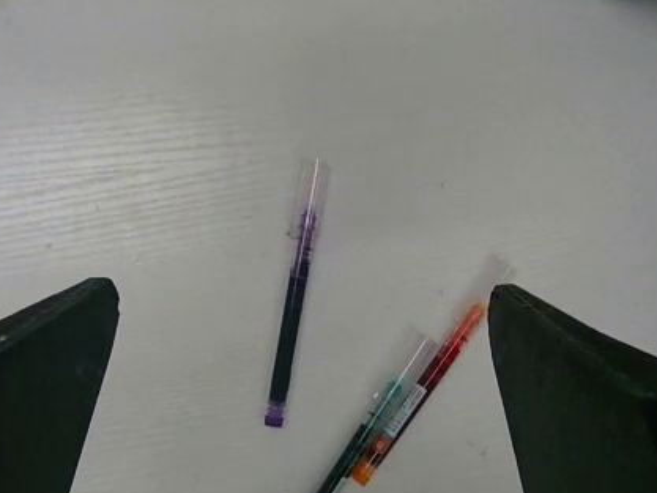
Less than 16 cm between the lens and the point at [506, 14]? Return a boolean.
=> false
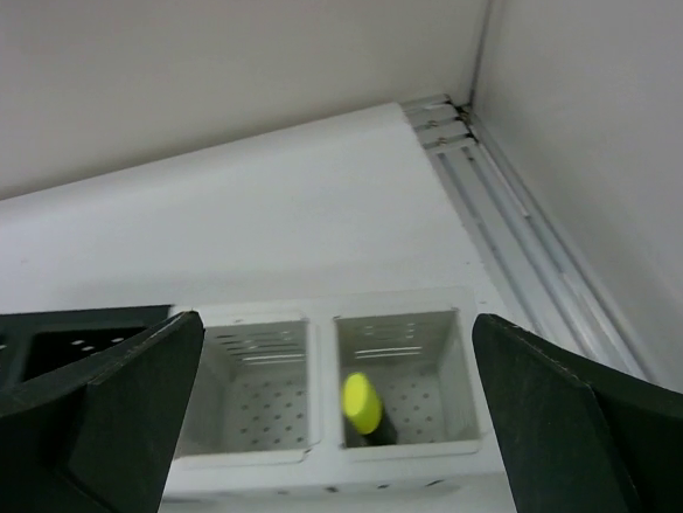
Less than 20 cm between the lens and the point at [272, 213]? Return a boolean.
=> false
